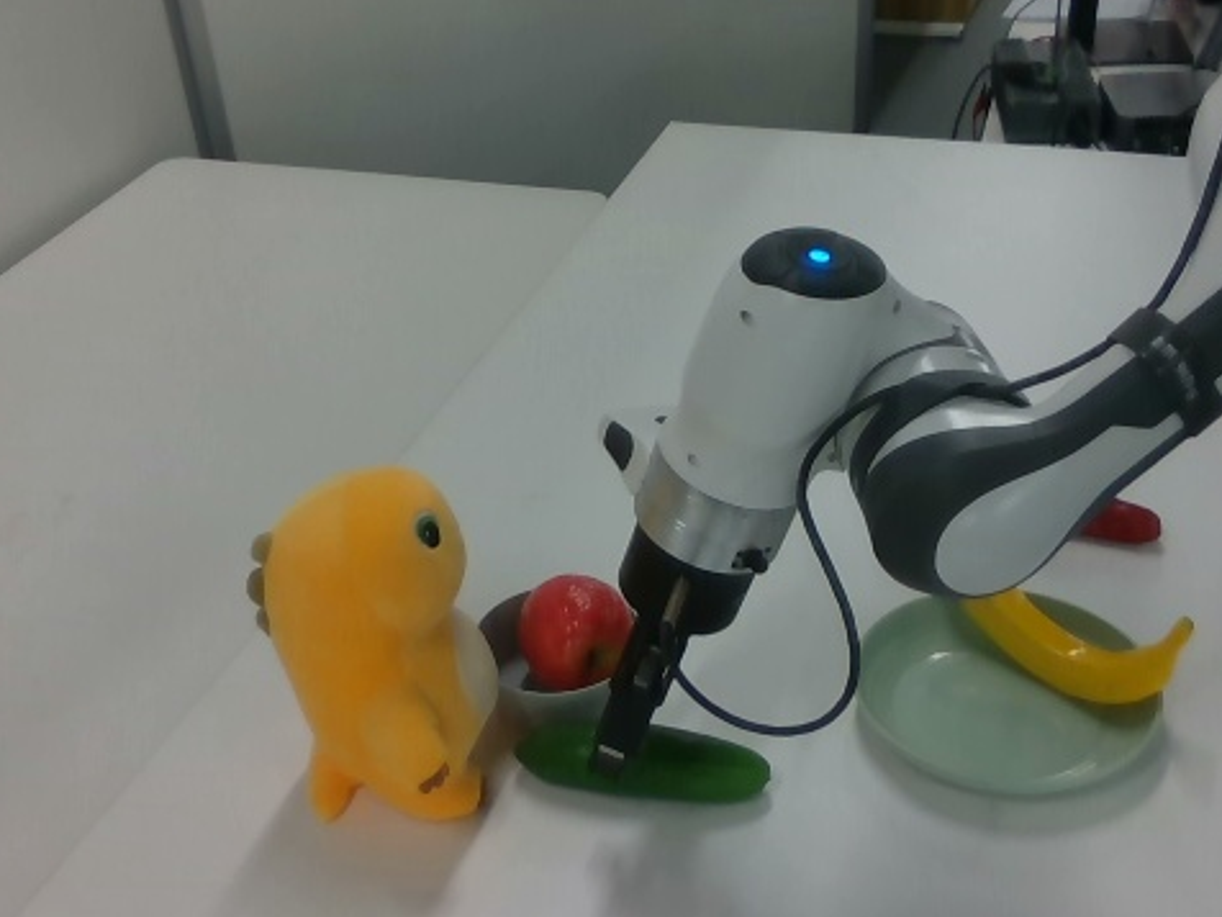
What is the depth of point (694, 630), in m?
0.887
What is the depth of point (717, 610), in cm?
88.1
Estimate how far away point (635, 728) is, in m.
0.894
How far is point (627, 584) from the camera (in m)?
0.894
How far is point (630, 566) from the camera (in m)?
0.890
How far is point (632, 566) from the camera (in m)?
0.887
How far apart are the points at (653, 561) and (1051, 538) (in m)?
0.218
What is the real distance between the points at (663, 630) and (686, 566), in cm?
3.9
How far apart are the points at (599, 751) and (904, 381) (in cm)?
29.4
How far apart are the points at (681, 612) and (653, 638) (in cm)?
2.6
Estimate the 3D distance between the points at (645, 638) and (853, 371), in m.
0.204
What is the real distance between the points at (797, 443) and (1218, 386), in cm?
20.2
